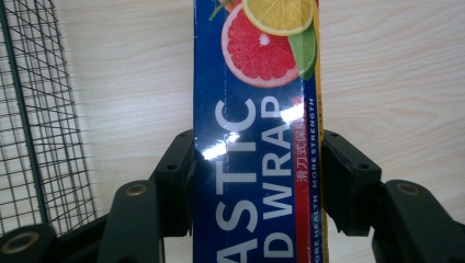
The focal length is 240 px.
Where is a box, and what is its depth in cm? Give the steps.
Location: (260, 223)
Edges: (194, 131), (321, 131)
Span in pixels = 321 - 194 = 127 px
True span ≈ 4.5 cm
Depth = focal length × true span / span in pixels = 240 × 4.5 / 127 = 8.5 cm
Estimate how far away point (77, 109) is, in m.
0.226
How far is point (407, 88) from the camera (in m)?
0.284
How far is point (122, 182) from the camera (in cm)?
23.2
